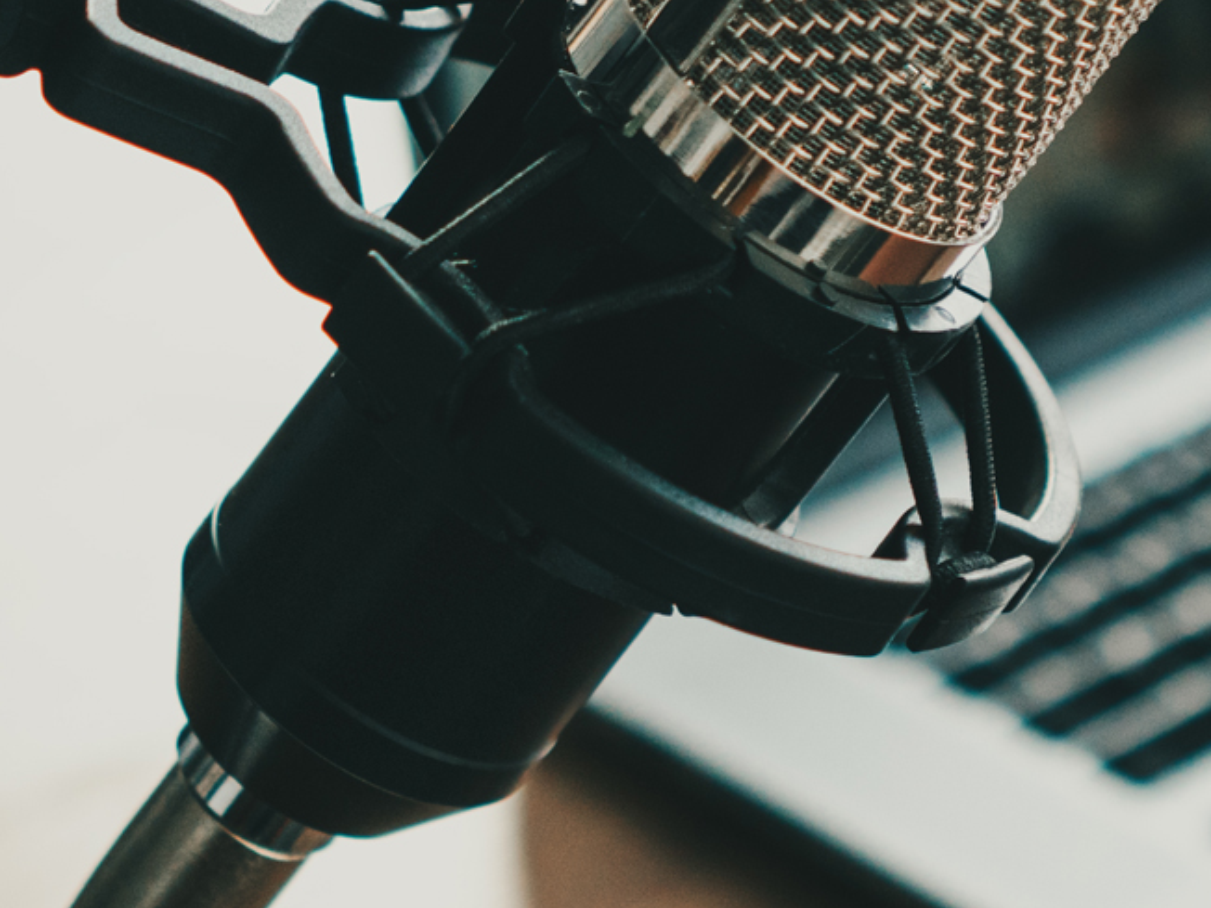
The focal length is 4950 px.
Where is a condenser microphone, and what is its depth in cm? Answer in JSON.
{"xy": [710, 262], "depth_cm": 51.3}
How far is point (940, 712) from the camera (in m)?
0.819
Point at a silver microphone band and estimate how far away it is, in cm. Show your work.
Location: (742, 162)
Edges: (571, 34), (935, 298)
Span in pixels = sqrt((935 - 571)**2 + (298 - 34)**2) = 450 px
Real span ~ 4.7 cm
Depth = focal length * real span / span in pixels = 4950 * 4.7 / 450 = 51.7 cm
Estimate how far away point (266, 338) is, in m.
0.962
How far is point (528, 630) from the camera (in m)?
0.539
